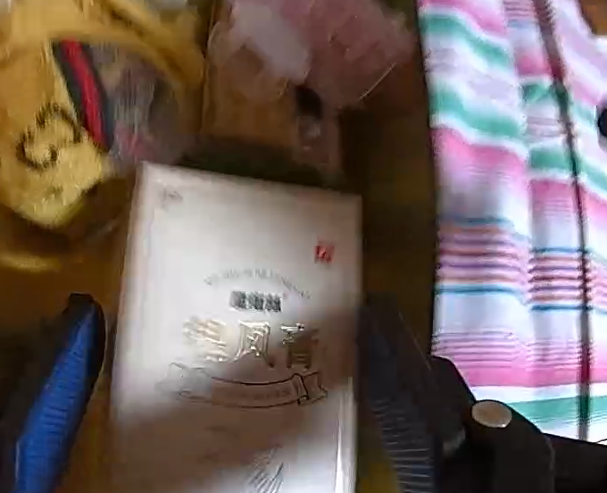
How far into the scene is the surface at column 193, row 236, counting from the camera?
Answer:
Around 10.1 centimeters
Is the surface at column 401, row 420 at a shallower depth than the surface at column 542, row 215?
Answer:
Yes
Of the surface at column 535, row 227 and the surface at column 201, row 307, which is a longer way from the camera?
Answer:
The surface at column 535, row 227
